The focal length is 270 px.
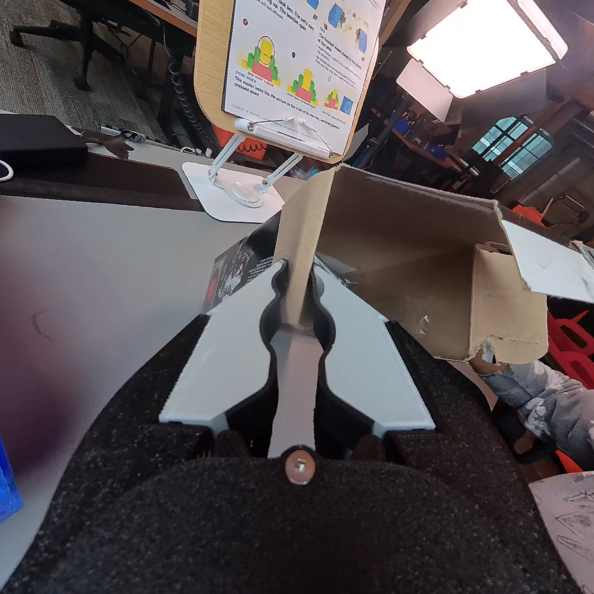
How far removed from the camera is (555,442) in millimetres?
457

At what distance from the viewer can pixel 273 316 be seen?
10.3cm

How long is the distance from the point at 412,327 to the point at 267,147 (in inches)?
109.86

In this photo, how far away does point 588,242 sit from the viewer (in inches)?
169.14

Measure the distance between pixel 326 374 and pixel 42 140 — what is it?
50.1cm

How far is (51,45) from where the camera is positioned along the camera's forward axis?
173.5 cm

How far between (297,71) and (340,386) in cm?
50.7

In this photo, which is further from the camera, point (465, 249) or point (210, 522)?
point (465, 249)

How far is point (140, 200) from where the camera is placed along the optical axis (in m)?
0.423

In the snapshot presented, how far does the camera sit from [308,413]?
0.359 m

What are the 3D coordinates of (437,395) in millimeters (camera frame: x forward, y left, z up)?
(70, -36, -25)

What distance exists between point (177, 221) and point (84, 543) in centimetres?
45.5

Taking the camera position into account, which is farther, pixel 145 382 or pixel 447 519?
pixel 145 382

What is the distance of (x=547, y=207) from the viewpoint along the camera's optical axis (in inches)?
174.73

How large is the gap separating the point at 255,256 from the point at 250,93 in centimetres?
31.6

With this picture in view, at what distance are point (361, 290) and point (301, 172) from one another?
2.361 metres

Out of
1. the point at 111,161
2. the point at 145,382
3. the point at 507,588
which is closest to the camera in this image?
the point at 507,588

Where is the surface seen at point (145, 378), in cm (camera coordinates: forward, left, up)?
(7.4, 4.1, -2.2)

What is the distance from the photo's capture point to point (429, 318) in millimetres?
232

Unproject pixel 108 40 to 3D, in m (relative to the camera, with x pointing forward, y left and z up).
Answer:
(2.134, 1.498, 2.043)

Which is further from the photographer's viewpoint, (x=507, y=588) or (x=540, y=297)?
(x=540, y=297)

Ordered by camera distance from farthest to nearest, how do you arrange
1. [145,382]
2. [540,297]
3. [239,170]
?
[239,170] → [540,297] → [145,382]

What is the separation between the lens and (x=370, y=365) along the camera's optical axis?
0.078 metres
